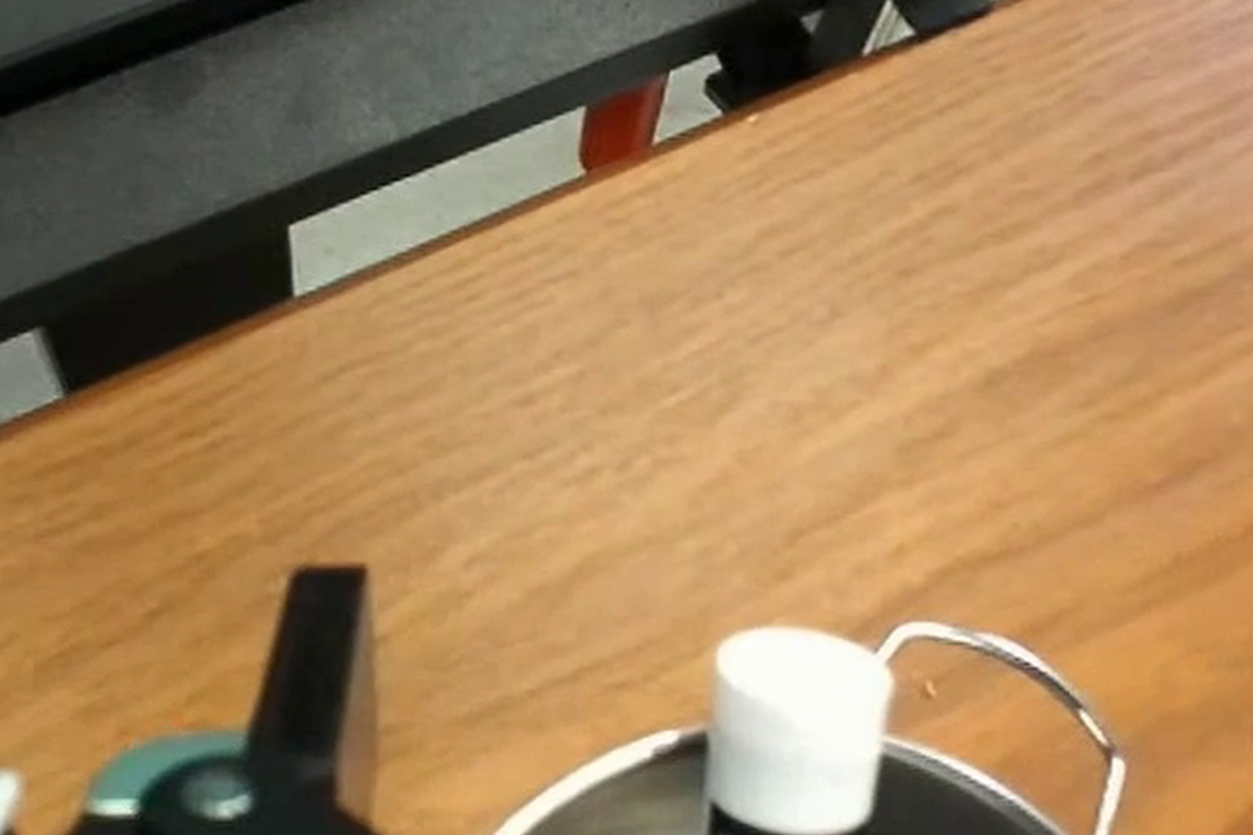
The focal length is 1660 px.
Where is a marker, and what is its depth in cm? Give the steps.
Pixel: (797, 679)
Edges: (708, 813), (865, 827)
Span in pixels = √((865 − 708)² + (827 − 813)²) = 158 px
Actual span ≈ 1.5 cm
Depth = focal length × actual span ÷ span in pixels = 1660 × 1.5 ÷ 158 = 15.8 cm
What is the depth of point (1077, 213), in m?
0.30
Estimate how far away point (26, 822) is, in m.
0.24
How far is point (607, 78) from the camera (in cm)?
33.3
